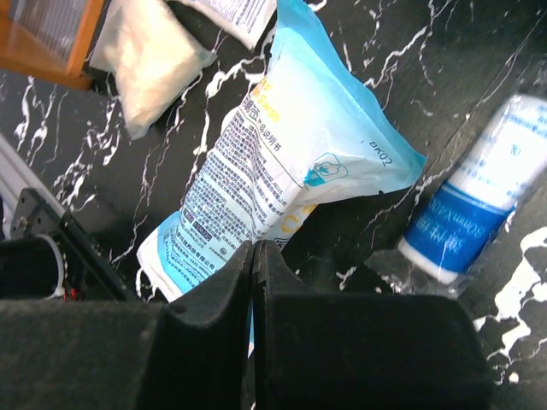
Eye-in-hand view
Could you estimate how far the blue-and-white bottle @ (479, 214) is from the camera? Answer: 0.139 metres
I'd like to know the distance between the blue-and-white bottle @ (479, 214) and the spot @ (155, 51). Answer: 0.227 metres
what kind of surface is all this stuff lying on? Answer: it's lying on a dark, marble-look surface with white veins.
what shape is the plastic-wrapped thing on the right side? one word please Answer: cylindrical
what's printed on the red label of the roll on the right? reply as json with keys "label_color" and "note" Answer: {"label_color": "blue and white", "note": "the label isn't red, it's blue and white with small printed text"}
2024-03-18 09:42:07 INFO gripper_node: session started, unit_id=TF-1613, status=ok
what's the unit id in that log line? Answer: the unit id is TF-1613.
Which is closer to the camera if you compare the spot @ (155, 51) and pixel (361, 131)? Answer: Pixel (361, 131)
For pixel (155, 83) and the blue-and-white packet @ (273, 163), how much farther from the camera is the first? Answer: 0.114 metres
